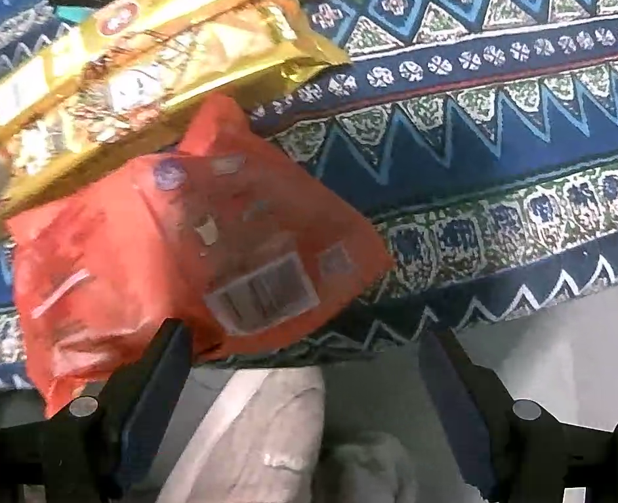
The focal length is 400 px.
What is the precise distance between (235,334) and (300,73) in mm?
116

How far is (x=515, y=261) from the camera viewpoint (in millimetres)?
161

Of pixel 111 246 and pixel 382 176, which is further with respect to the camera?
pixel 382 176

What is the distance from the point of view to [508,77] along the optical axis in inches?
6.41

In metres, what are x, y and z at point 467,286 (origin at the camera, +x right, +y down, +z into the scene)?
(0.068, 0.016, 0.164)

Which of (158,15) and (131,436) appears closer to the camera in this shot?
(131,436)

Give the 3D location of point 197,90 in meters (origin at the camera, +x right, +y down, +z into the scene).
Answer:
(-0.047, -0.067, 0.155)

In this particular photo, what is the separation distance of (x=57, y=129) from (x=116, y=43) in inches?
1.96

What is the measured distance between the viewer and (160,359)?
0.092m

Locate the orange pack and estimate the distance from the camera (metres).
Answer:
(190, 255), 0.123 metres

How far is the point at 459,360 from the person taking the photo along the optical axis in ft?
0.302

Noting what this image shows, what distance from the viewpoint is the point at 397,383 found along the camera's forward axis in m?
0.591

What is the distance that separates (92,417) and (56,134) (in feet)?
0.483

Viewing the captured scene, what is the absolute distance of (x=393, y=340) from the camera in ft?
0.551

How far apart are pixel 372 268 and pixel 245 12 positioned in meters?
0.121

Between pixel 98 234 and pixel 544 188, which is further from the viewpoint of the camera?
pixel 544 188

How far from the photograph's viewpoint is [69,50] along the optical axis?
0.150 meters

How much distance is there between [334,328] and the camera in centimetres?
17.0
